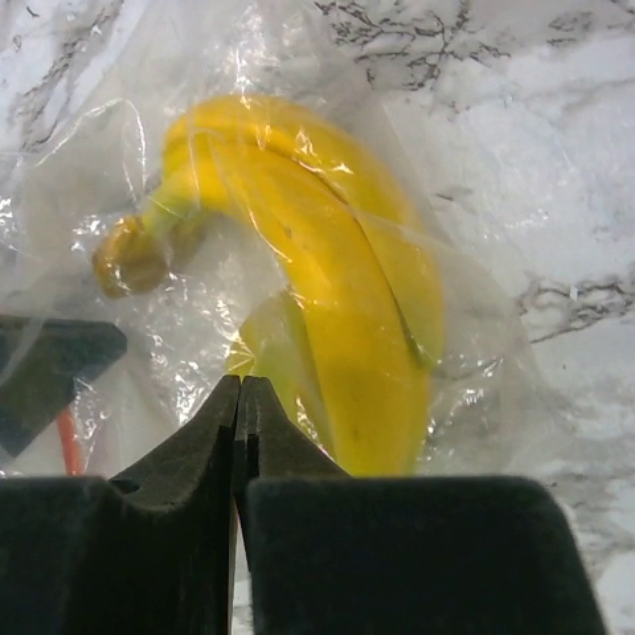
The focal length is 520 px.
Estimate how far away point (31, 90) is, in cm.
29.8
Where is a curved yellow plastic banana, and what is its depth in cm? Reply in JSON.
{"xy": [372, 377], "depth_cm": 17.0}
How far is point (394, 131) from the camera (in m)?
0.22
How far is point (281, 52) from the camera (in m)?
0.24
